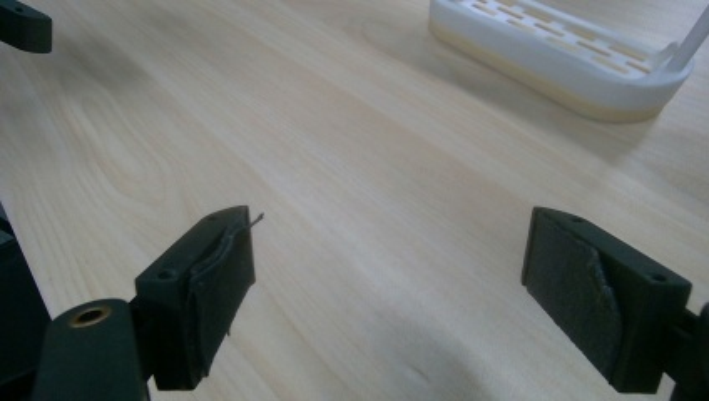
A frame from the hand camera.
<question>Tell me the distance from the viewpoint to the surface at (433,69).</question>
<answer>242 mm</answer>
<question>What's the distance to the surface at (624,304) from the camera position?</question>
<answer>68 mm</answer>
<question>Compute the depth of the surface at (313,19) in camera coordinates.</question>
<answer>292 mm</answer>
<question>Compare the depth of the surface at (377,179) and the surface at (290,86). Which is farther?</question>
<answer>the surface at (290,86)</answer>
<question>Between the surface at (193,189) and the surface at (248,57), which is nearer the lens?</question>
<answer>the surface at (193,189)</answer>
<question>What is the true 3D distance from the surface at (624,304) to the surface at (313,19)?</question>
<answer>291 mm</answer>
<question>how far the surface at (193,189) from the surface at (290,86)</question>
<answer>96 mm</answer>
